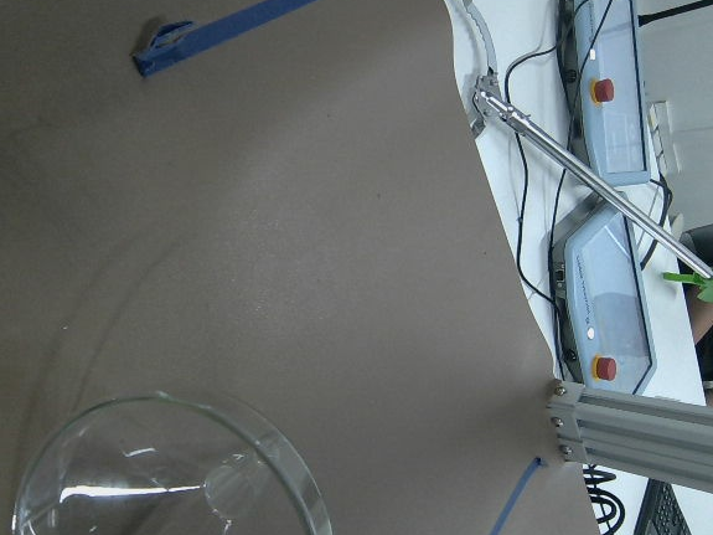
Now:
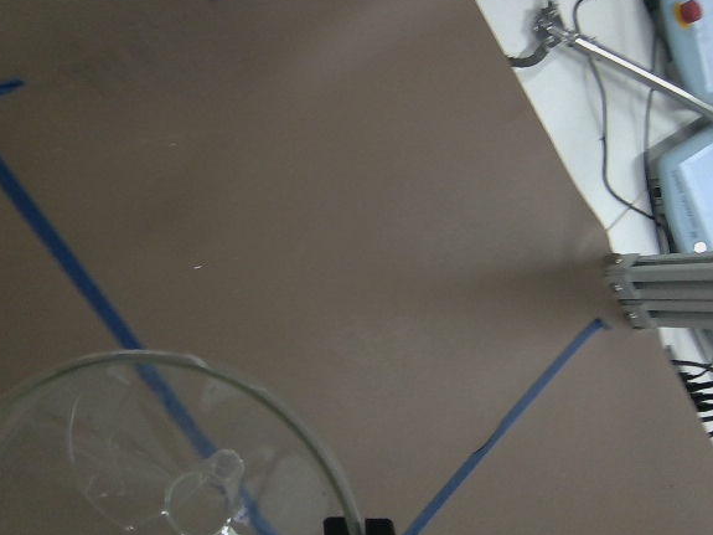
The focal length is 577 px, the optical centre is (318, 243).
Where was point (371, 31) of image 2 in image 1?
[350, 129]
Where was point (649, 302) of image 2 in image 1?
[588, 441]
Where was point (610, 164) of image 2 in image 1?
[523, 245]
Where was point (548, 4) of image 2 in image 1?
[488, 71]
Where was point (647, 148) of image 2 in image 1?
[553, 227]
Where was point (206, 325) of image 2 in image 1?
out of view
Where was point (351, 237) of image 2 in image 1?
[311, 421]
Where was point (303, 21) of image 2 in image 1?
[269, 115]
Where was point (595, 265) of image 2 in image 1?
[537, 393]
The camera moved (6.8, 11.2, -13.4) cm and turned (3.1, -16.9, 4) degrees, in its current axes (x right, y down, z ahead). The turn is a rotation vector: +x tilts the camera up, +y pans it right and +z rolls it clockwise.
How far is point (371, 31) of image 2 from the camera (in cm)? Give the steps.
In image 1: (350, 129)
Lens distortion: small
Corrected for the turn = (350, 129) rotated by (-3.1, 16.9, -4) degrees = (520, 147)
Disparity in x = 520 − 371 = 149 px
Pixels from centre = 520 − 318 = 202 px
Depth = (focal length × move right − pixels from centre × move ahead) / disparity = (577 × 6.8 − 202 × (-13.4)) / 149 = (3923.6 − (-2706.8)) / 149 = 6630.4 / 149 = 44.5 cm
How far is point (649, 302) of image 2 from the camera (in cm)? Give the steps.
In image 1: (588, 441)
Lens distortion: small
Corrected for the turn = (588, 441) rotated by (-3.1, 16.9, -4) degrees = (867, 495)
Disparity in x = 867 − 649 = 218 px
Pixels from centre = 867 − 318 = 549 px
Depth = (focal length × move right − pixels from centre × move ahead) / disparity = (577 × 6.8 − 549 × (-13.4)) / 218 = (3923.6 − (-7356.6)) / 218 = 11280.2 / 218 = 51.7 cm
